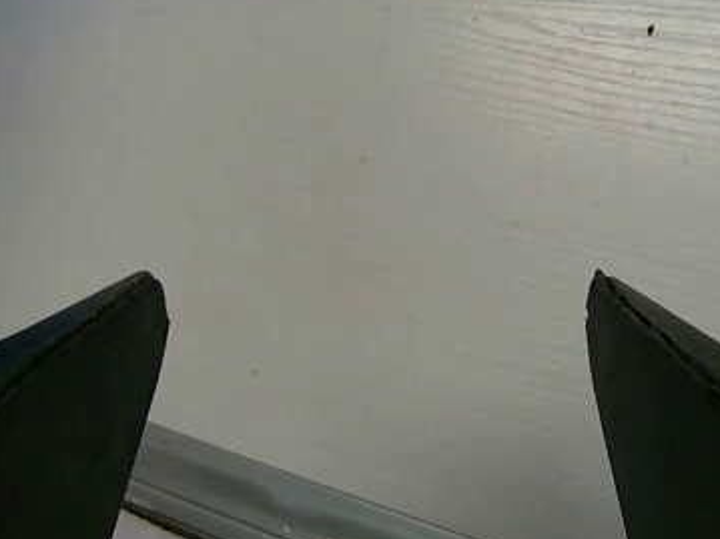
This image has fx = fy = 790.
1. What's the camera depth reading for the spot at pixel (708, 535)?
The camera is 3.6 inches from the spot at pixel (708, 535).
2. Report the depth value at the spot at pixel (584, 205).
11.1 inches, roughly.
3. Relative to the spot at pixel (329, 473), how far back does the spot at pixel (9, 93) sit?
Close to 2.9 inches.
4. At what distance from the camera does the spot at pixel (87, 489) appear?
Approximately 4.7 inches.
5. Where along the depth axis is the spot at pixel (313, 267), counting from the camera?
Roughly 13.0 inches.
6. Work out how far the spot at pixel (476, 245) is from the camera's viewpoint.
It's about 11.8 inches away.
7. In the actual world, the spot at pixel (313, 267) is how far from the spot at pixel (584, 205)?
I'd say 4.5 inches.
